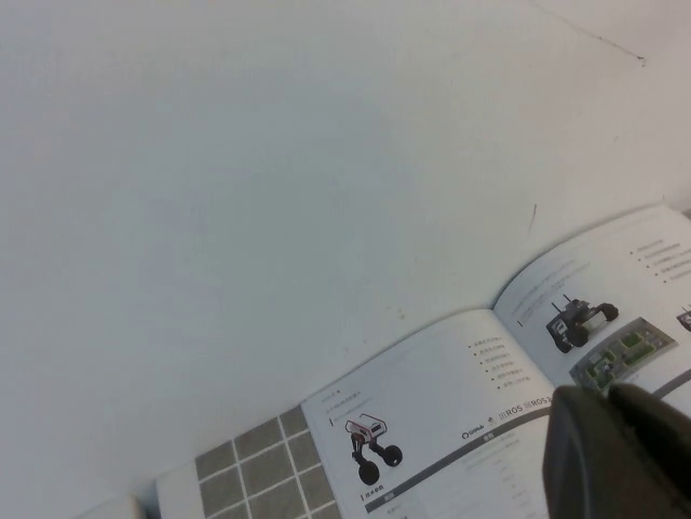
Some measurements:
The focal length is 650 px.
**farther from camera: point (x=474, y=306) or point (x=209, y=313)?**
point (x=474, y=306)

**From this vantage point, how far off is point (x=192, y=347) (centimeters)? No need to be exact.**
54 centimeters

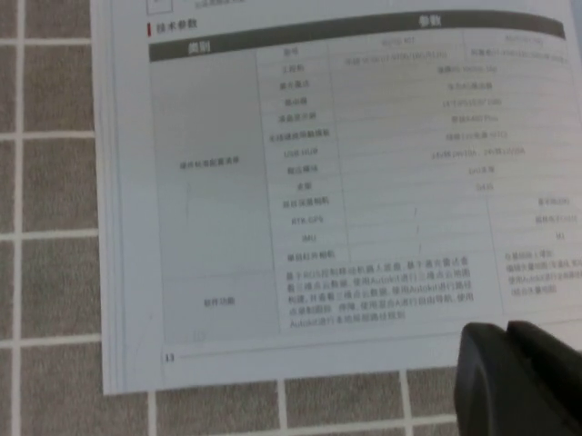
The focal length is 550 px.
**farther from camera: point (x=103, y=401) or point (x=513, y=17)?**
point (x=513, y=17)

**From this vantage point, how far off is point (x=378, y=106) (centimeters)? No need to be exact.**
25 centimeters

